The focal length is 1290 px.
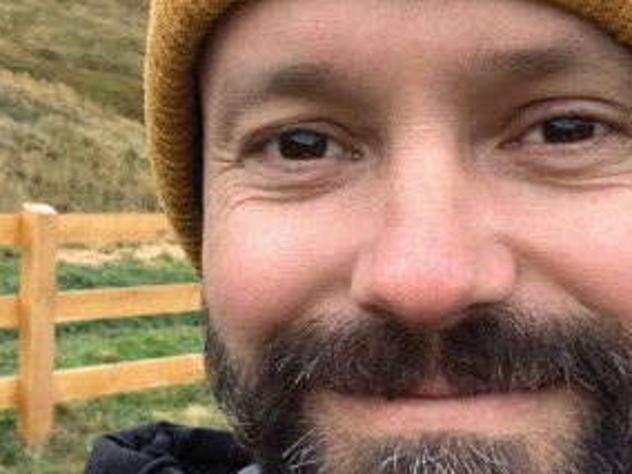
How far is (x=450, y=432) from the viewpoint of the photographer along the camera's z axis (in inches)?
50.4

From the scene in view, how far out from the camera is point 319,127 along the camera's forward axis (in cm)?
139

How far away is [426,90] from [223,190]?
1.00 ft

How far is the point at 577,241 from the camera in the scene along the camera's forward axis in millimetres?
1285

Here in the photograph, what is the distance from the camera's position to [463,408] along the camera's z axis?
4.19 feet

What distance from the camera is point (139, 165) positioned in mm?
21544

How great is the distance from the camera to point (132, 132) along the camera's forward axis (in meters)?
25.7

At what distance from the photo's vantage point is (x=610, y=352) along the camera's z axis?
128cm

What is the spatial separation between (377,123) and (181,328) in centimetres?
1093

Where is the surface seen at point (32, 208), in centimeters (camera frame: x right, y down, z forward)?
(-158, -16, 708)

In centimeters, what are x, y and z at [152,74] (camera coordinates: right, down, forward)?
(-21, -21, 167)

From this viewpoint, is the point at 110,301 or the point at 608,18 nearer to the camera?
the point at 608,18

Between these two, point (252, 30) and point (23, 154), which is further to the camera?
point (23, 154)

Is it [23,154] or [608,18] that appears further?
[23,154]

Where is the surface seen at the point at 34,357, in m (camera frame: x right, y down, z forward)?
(-1.54, 0.66, 7.00)

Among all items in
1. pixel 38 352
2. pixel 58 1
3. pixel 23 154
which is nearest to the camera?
pixel 38 352

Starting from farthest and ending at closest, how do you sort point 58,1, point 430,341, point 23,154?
point 58,1
point 23,154
point 430,341

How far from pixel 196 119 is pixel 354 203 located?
1.47 ft

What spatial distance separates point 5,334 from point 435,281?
32.5 feet

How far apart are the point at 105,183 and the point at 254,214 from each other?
18.1m

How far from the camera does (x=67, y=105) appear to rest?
83.3 ft

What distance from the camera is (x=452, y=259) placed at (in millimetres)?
1249

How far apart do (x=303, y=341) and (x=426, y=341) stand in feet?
0.47
